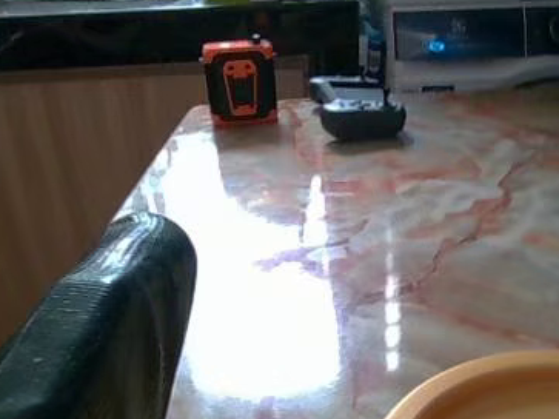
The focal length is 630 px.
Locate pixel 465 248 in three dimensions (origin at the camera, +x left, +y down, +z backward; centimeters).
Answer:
(-12.1, 2.6, -40.0)

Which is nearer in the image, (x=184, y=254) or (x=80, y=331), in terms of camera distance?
(x=80, y=331)

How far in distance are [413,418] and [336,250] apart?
232mm

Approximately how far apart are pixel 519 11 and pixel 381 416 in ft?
2.872

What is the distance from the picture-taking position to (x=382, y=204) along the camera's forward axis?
481 mm

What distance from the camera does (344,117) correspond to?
63.0 cm

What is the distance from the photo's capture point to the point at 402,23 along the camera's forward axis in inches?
38.89

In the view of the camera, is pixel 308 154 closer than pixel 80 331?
No

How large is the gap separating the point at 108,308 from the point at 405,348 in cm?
25.4

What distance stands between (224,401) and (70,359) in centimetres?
23.3

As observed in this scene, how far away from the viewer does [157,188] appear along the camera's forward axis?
1.833 ft

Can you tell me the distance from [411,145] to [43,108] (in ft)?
2.559

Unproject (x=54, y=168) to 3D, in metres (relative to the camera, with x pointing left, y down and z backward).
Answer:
(0.410, -0.075, -1.216)

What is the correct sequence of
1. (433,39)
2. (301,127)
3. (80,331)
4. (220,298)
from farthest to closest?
(433,39) → (301,127) → (220,298) → (80,331)

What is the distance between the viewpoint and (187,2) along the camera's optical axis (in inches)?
47.51

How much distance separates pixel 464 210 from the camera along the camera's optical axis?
1.504 feet

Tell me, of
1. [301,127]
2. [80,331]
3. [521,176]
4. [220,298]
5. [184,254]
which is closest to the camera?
[80,331]

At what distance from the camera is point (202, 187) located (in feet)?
1.811

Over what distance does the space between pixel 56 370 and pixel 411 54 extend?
100.5 centimetres

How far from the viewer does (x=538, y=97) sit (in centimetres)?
75.4

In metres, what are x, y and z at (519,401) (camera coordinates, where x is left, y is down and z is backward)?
(-0.077, 0.062, -0.195)

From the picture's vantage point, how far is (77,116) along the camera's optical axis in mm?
1170
